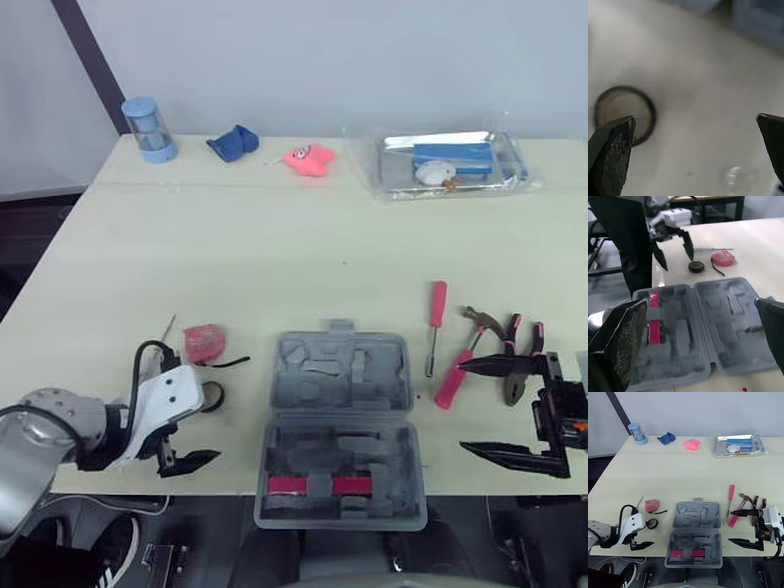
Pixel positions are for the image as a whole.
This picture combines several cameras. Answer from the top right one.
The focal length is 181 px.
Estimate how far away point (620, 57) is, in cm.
13.1
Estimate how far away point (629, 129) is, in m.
0.093
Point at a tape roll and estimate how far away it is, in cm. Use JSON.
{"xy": [649, 115], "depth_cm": 13.0}
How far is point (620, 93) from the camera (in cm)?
13.0
